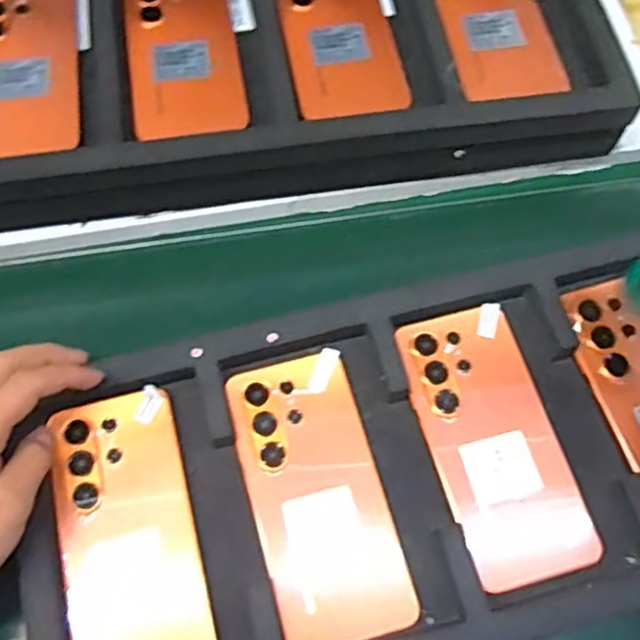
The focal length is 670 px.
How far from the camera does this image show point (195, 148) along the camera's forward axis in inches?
17.77

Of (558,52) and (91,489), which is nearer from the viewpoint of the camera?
(91,489)

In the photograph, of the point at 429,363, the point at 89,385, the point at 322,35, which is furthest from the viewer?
the point at 322,35

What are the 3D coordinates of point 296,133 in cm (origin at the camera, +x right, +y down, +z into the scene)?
(-1.6, -12.6, 45.3)

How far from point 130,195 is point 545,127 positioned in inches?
11.46

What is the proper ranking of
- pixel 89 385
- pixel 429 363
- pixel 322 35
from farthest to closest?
pixel 322 35 > pixel 429 363 > pixel 89 385

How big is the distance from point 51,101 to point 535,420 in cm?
38.8

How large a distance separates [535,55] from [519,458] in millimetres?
289

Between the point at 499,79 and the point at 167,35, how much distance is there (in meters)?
0.241

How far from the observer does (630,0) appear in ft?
1.941

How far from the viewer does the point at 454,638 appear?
1.208 ft

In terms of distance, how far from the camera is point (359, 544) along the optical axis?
399 mm

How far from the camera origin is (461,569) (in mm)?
387

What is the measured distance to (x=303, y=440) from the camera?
0.417 metres

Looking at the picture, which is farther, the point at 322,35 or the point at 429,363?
the point at 322,35

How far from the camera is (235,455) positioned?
41.5 centimetres

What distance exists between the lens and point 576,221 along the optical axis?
1.710 feet

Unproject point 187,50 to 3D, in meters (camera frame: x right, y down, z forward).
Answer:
(-0.096, -0.194, 0.481)

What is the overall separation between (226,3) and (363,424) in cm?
33.2

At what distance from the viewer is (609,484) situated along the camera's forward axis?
16.30 inches

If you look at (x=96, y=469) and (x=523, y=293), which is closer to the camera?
(x=96, y=469)

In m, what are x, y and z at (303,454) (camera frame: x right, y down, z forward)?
(-0.010, 0.083, 0.414)

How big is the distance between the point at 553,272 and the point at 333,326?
6.13 inches
